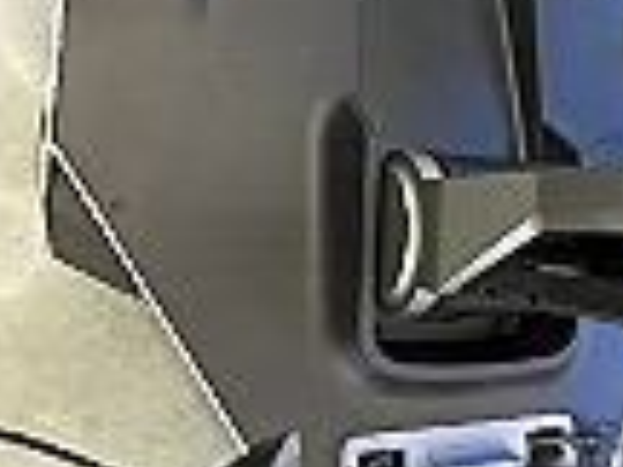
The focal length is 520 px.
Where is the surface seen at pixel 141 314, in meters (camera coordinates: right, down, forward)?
(-0.214, 0.103, 0.696)

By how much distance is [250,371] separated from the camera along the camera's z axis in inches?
15.53

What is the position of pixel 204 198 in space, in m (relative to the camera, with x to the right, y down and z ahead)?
(-0.079, -0.026, 0.403)

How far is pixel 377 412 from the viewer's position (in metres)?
0.41

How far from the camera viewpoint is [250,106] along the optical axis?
41.7cm

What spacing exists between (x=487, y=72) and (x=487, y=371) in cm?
30.4

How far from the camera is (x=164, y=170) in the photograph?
0.40 m

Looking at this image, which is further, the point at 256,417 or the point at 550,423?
the point at 550,423

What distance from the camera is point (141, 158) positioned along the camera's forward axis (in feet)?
1.30

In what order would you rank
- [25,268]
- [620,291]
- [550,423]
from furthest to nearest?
[25,268] → [550,423] → [620,291]

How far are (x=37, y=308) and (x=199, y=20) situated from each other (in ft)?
1.43

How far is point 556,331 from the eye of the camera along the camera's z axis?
46.2 centimetres

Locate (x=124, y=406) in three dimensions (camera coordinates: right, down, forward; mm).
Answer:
(-234, 219, 695)

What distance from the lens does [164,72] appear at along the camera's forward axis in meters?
0.41

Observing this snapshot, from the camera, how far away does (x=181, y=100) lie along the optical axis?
0.41m

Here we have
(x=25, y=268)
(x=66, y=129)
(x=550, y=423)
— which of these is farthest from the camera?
(x=25, y=268)

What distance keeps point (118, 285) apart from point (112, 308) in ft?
1.00

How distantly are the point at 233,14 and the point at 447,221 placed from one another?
0.24 meters

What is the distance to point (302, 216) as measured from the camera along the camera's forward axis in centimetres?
41.5

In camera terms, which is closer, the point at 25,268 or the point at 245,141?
the point at 245,141

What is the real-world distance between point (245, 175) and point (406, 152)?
0.12 meters

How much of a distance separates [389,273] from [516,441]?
21.4 centimetres

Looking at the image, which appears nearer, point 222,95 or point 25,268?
point 222,95
